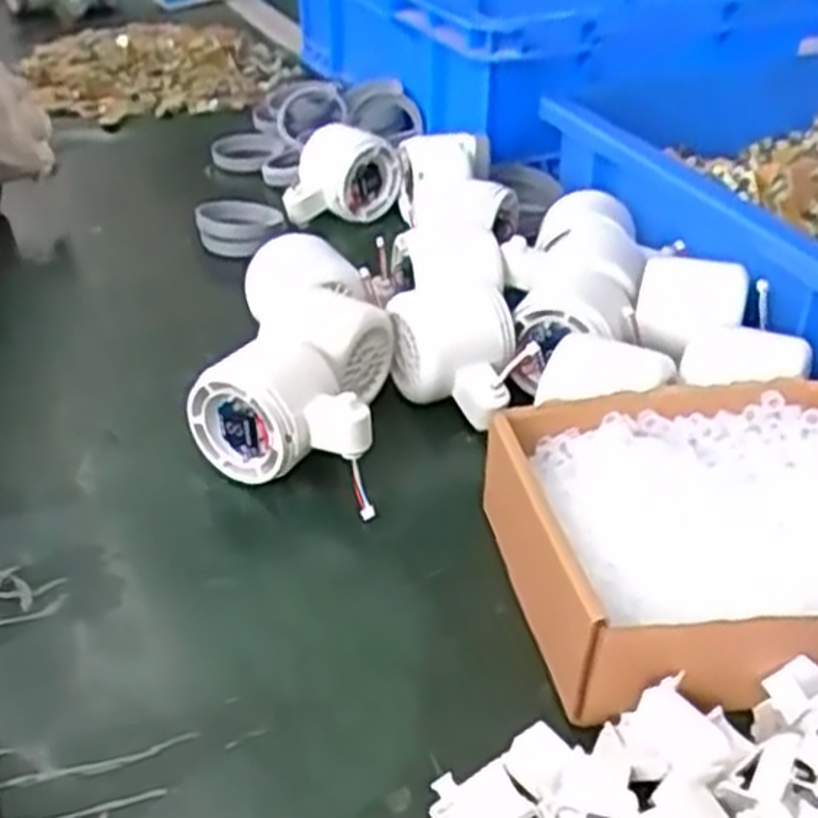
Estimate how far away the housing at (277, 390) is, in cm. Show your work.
Opposite edges: (363, 300), (363, 520)
Actual size ≈ 11.2 cm
Size in pixels = 520 − 300 = 220 px
Focal length ≈ 980 px
Depth = focal length × actual size / size in pixels = 980 × 11.2 / 220 = 49.9 cm
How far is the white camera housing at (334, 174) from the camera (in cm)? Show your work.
Opposite edges: (283, 195), (398, 195)
Actual size ≈ 8.3 cm
Size in pixels = 398 − 283 = 115 px
Depth = focal length × actual size / size in pixels = 980 × 8.3 / 115 = 70.7 cm
